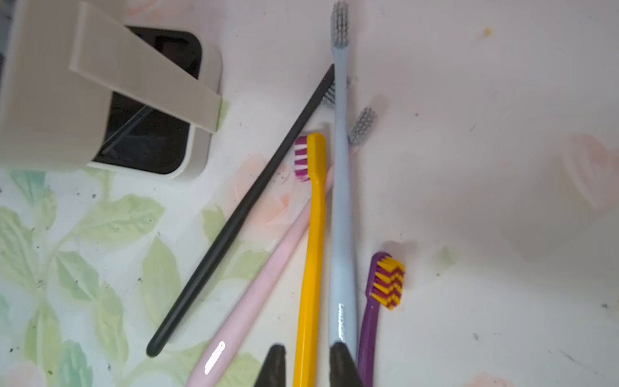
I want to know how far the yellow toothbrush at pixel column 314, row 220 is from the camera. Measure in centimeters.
Around 17.9 centimeters.
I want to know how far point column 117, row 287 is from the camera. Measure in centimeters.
Around 20.2 centimeters.
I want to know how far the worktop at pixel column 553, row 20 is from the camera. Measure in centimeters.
Around 16.8 centimeters.
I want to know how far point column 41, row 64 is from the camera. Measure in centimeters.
Around 8.7 centimeters.
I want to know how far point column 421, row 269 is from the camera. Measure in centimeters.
Around 17.7 centimeters.
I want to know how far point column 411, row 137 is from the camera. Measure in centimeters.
Around 17.8 centimeters.
